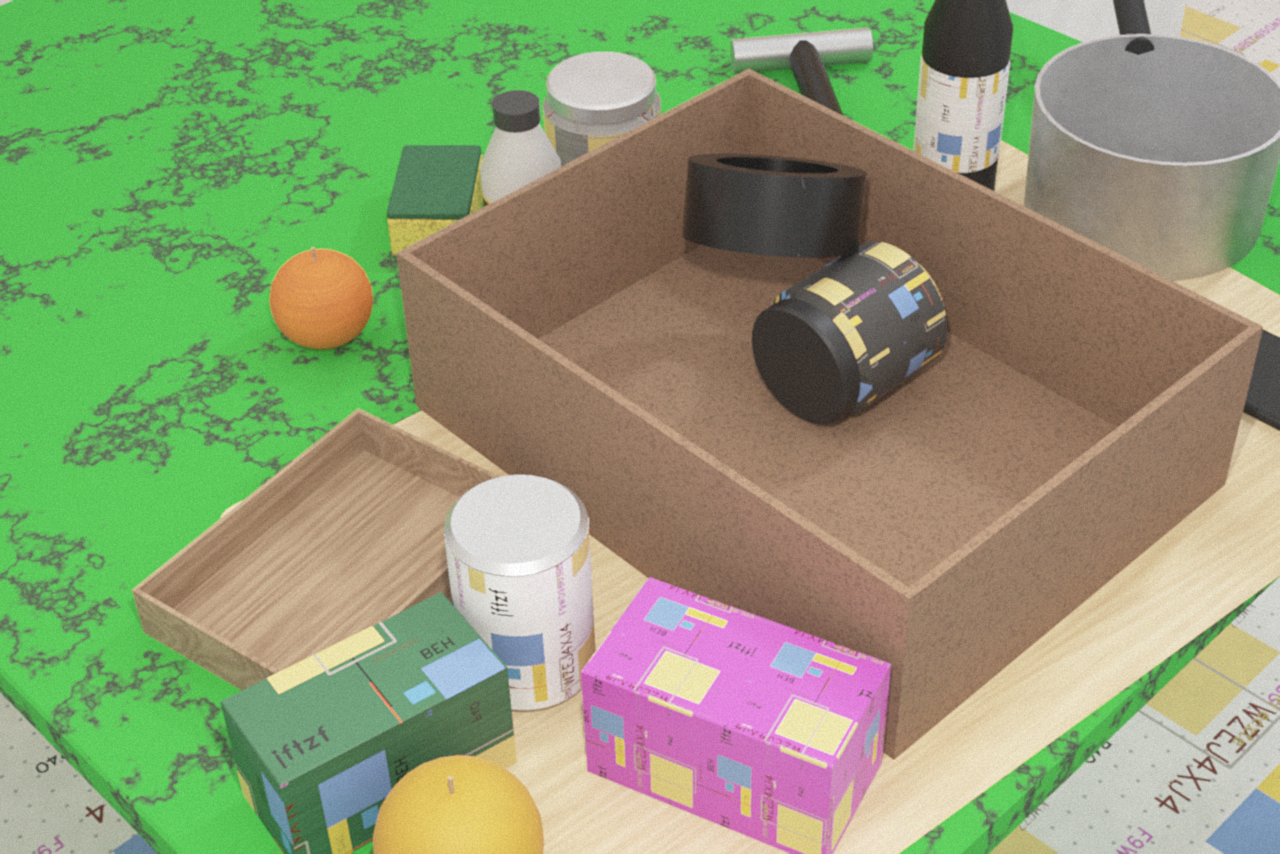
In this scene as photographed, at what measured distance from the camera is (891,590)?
36.17 inches

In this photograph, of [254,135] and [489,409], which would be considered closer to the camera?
[489,409]

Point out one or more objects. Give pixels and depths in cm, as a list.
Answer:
- tray [312, 554]: 111.0 cm
- sponge [432, 191]: 133.2 cm

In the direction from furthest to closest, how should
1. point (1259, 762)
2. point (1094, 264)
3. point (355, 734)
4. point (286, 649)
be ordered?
1. point (1259, 762)
2. point (1094, 264)
3. point (286, 649)
4. point (355, 734)

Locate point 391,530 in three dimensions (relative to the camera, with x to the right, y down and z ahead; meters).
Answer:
(-0.146, 0.061, 1.124)

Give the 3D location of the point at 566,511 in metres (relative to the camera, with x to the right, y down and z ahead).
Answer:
(-0.038, 0.043, 0.977)

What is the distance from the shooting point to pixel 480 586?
0.96 metres

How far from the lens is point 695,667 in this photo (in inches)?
36.88

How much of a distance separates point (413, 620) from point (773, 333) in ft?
1.04

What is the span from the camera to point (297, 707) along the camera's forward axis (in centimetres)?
92.8

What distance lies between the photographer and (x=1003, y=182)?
1390 millimetres

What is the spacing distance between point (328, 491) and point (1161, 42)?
0.67 metres

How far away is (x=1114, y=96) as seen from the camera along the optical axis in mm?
1387

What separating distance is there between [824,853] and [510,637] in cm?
19.2

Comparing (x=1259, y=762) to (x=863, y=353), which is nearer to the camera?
(x=863, y=353)

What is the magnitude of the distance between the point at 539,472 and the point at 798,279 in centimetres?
27.1

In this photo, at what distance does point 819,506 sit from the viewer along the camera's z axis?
1131mm

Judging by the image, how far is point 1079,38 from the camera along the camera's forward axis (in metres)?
2.65
